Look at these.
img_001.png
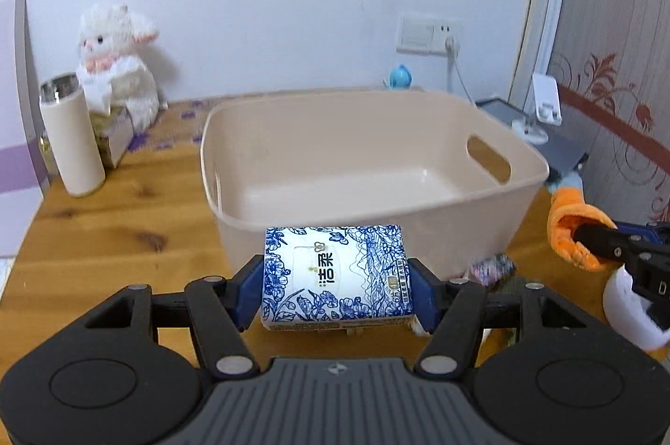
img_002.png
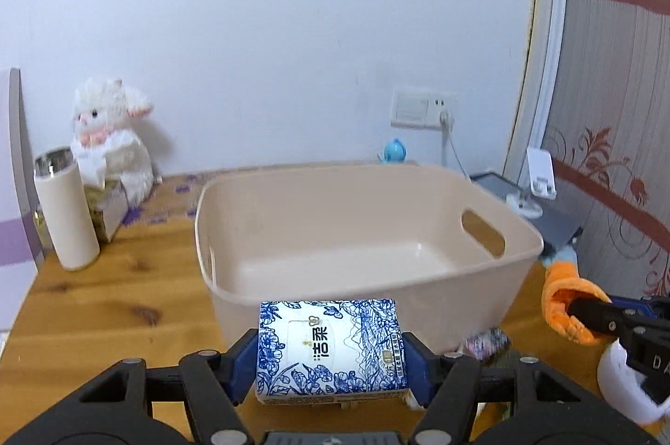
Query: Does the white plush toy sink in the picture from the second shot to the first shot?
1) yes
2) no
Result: 2) no
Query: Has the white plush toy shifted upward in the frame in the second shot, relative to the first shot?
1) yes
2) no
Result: 2) no
